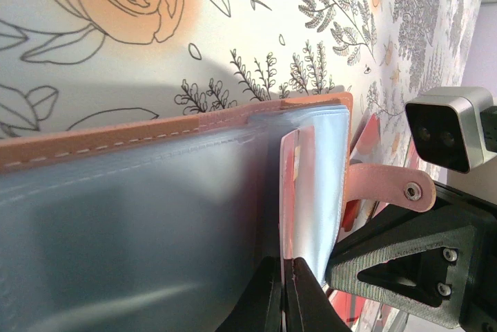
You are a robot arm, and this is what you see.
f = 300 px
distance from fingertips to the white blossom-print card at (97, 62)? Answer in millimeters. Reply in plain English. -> Distance from the fingertips to the white blossom-print card at (97, 62): 76 mm.
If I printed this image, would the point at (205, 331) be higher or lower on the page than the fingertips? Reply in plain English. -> The point at (205, 331) is lower in the image.
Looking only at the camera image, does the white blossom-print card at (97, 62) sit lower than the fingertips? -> No.
